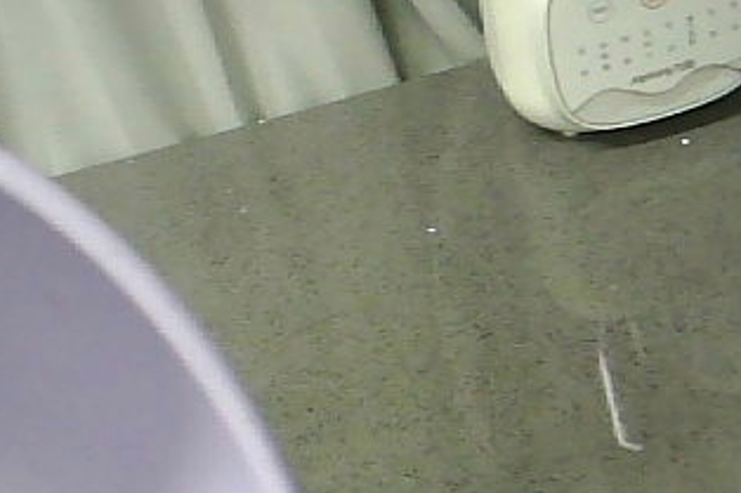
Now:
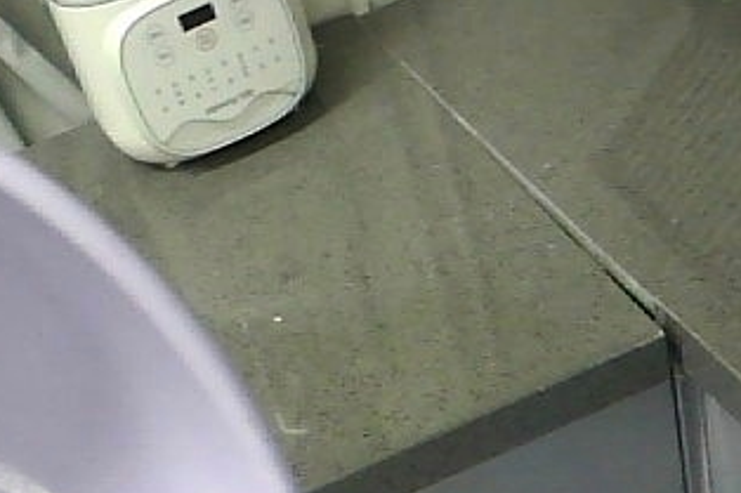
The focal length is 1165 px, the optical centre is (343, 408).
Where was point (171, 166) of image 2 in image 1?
[568, 135]
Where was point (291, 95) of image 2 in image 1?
[739, 72]
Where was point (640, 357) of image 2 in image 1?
out of view
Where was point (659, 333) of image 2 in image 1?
out of view
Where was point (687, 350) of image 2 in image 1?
out of view
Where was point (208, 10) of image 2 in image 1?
out of view
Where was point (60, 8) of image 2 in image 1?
out of view
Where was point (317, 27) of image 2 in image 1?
out of view
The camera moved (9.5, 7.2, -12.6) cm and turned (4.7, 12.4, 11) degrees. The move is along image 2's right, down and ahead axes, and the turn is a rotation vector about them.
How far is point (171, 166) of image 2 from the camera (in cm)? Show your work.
In image 1: (568, 135)
Lens distortion: small
Without the rotation = (568, 135) rotated by (-4.7, -12.4, -11) degrees = (268, 224)
Shift in x = 268 - 171 = 97 px
Pixels from centre = 268 - 343 = -75 px
Depth = (focal length · move right - pixels from centre · move ahead) / shift = (1165 · 9.5 - (-75) · (-12.6)) / 97 = (11067.5 - 945) / 97 = 10122.5 / 97 = 104.4 cm
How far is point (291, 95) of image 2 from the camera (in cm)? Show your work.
In image 1: (739, 72)
Lens distortion: small
Without the rotation = (739, 72) rotated by (-4.7, -12.4, -11) degrees = (412, 143)
Shift in x = 412 - 291 = 121 px
Pixels from centre = 412 - 343 = 69 px
Depth = (focal length · move right - pixels from centre · move ahead) / shift = (1165 · 9.5 - 69 · (-12.6)) / 121 = (11067.5 - (-869.4)) / 121 = 11936.9 / 121 = 98.7 cm
